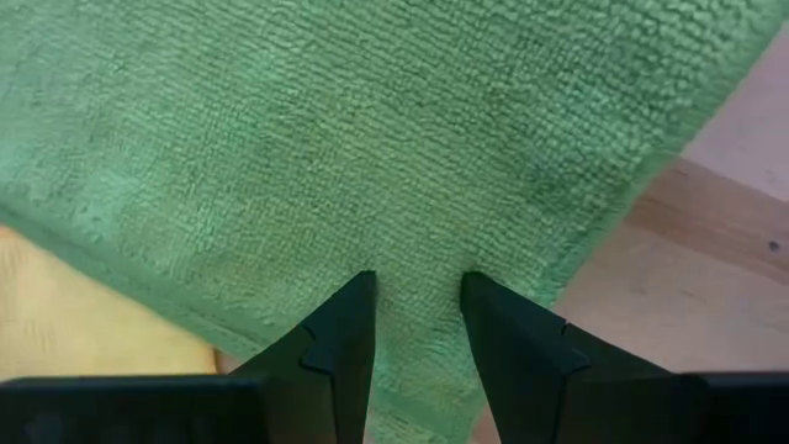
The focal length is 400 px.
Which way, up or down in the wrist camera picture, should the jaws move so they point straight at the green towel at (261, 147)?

up

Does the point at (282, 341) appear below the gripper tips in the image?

yes

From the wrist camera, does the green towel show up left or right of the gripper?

left

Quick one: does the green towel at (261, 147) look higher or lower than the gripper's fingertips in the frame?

higher

